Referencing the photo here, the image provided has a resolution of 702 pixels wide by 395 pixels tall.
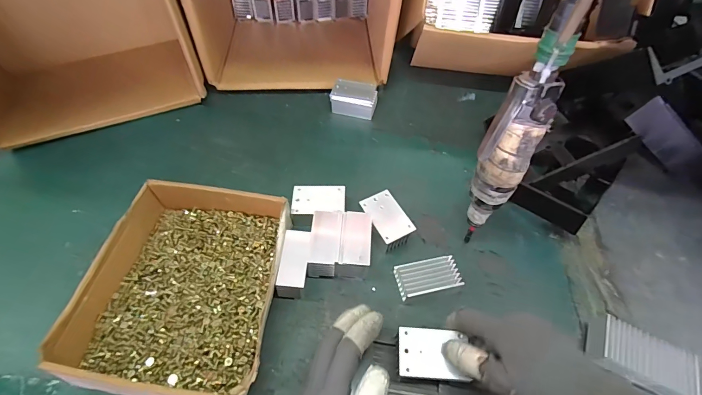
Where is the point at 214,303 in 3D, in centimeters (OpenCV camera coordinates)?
(-14.8, 11.6, 38.5)

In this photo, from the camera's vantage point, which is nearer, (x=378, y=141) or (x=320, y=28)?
(x=378, y=141)

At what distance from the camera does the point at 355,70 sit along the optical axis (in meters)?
0.610

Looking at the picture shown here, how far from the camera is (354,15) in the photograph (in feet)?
2.252

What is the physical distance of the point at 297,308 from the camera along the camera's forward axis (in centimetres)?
39.2

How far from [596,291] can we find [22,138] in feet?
2.527

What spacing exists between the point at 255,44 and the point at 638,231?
0.662 m

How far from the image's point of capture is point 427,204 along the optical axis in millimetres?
479

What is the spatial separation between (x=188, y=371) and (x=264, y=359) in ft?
0.233

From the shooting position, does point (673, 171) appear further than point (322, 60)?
No

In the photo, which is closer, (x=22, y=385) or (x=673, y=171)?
(x=22, y=385)

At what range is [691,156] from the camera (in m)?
0.443

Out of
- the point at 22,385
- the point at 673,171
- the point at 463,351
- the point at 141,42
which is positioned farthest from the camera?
the point at 141,42

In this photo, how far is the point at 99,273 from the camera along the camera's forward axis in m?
0.371

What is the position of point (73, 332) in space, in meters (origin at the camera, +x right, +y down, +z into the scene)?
(-0.270, 0.131, 0.343)

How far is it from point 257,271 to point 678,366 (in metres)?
0.434

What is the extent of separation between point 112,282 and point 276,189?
0.702 feet

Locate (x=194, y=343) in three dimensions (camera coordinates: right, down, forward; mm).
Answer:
(-157, 147, 355)

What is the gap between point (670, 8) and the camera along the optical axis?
480 millimetres

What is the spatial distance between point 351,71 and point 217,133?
250 mm

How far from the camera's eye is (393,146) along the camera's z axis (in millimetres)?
527

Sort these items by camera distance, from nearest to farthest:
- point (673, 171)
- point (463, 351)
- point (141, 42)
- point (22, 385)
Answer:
point (463, 351)
point (22, 385)
point (673, 171)
point (141, 42)

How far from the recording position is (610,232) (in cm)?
46.1
